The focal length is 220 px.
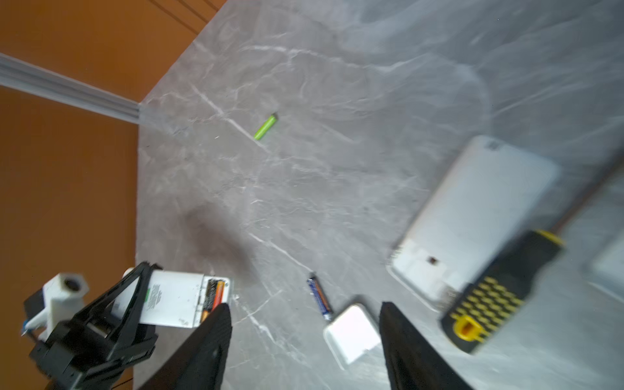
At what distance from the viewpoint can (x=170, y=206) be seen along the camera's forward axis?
0.47 meters

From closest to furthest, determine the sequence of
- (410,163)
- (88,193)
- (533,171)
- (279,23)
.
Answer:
(533,171) < (410,163) < (279,23) < (88,193)

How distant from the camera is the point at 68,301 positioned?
259 mm

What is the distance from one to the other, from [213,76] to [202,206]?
23.4 cm

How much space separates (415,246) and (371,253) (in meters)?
0.05

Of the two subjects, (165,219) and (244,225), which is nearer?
(244,225)

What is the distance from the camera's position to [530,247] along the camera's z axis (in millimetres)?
146

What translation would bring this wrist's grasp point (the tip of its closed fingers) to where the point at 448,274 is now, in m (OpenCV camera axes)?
(0.116, 0.014, 0.081)

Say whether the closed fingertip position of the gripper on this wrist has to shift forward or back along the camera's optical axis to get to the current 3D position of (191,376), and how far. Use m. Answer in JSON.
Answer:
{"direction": "back", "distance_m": 0.030}

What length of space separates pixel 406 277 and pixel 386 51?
0.21 meters

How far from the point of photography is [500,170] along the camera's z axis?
161mm

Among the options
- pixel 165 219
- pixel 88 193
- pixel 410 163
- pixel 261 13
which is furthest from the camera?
pixel 88 193

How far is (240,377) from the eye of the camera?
1.015 ft

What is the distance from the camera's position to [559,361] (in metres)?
0.15

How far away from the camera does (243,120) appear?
1.167ft

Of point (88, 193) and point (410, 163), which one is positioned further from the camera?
point (88, 193)

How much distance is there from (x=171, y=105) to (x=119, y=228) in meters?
0.33

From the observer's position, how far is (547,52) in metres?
0.16

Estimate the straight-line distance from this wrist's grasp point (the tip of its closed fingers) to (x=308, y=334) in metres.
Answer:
0.19

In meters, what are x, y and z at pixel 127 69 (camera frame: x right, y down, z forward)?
(-0.439, -0.278, 0.542)

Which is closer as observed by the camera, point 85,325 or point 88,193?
point 85,325

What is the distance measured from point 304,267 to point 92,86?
0.72 m

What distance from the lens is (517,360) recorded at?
15.7cm

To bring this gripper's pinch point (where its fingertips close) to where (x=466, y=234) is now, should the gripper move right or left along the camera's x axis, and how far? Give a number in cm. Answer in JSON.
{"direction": "right", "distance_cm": 12.4}

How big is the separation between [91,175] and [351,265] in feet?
2.22

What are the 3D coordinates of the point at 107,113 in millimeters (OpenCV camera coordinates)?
(-548, -195, 607)

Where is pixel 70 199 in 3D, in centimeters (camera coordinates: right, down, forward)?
(-54.9, 2.3, 51.1)
